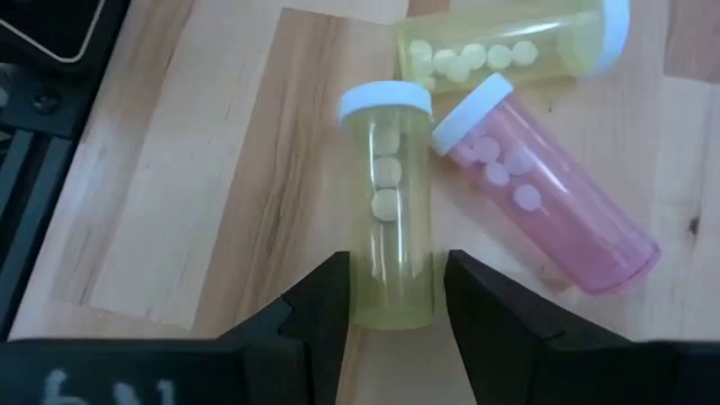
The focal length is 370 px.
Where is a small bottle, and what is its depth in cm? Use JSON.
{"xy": [488, 135], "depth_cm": 10.2}
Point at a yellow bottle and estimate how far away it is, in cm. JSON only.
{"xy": [541, 38], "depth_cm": 10.9}
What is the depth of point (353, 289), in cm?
10.2
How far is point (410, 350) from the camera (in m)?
0.105
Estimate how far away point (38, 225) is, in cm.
11.3
